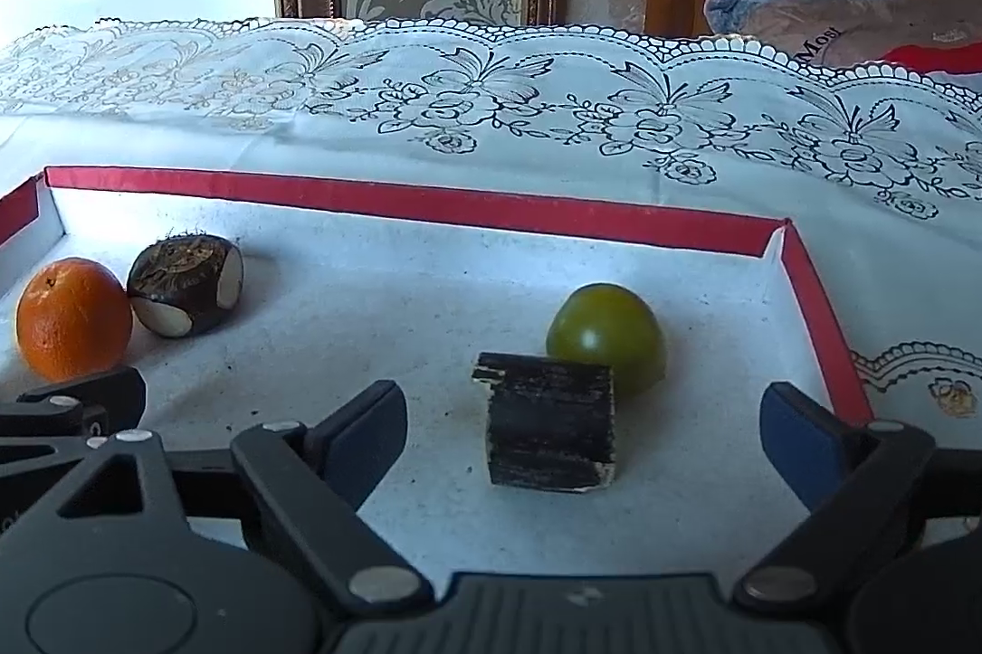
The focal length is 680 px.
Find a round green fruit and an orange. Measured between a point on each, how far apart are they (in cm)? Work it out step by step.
Round green fruit: at (605, 325), depth ≈ 18.1 cm
Orange: at (71, 321), depth ≈ 16.2 cm
Difference in the image plane ≈ 16.3 cm
Depth difference = 18.1 - 16.2 = 1.9 cm
Straight-line distance = √(difference in the image plane² + depth difference²) = √(16.3² + 1.9²) = 16.4 cm
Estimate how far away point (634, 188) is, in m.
0.311
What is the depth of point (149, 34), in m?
0.495
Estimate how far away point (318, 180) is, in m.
0.236
